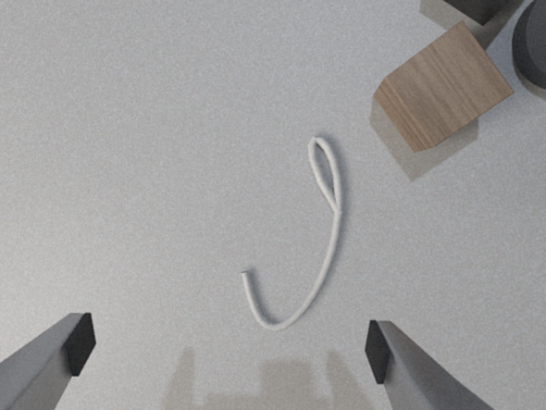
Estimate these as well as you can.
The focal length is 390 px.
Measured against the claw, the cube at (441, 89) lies right.
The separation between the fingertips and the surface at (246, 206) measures eighteen centimetres.
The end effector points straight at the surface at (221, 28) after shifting two centimetres to the left and eleven centimetres up.
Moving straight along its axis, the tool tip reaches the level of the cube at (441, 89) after fourteen centimetres.
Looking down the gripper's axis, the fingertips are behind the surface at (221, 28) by twenty-three centimetres.
